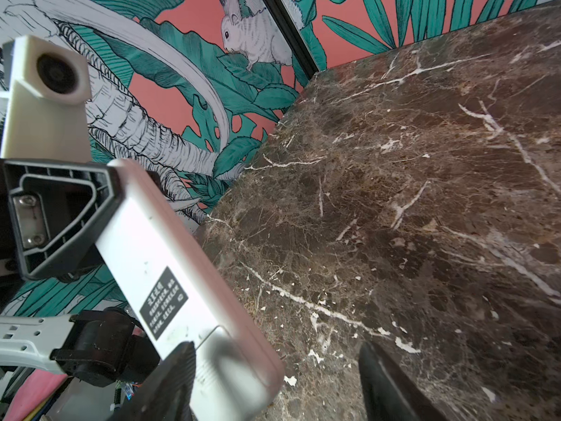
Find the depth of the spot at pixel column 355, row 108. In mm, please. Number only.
483
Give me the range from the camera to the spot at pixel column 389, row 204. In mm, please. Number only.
309
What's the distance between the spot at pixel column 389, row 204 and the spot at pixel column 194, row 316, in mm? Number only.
279
